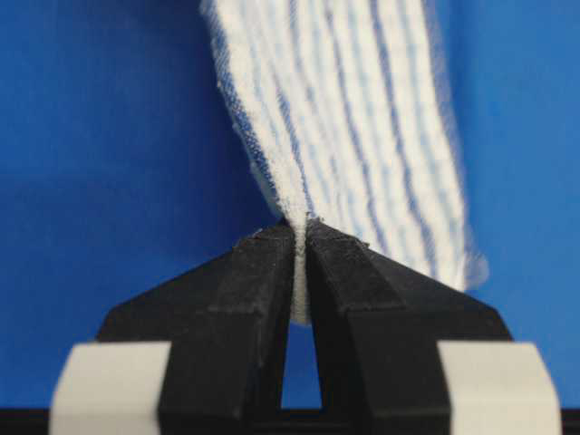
distance camera to the spot at pixel <358, 97>: 9.5 inches
distance from camera to the spot at pixel <21, 205>: 9.5 inches
line length the spot at pixel <86, 142> to the spot at pixel <358, 97>: 4.6 inches
true distance the spot at pixel <177, 267> to the spot at pixel <485, 265>: 5.4 inches
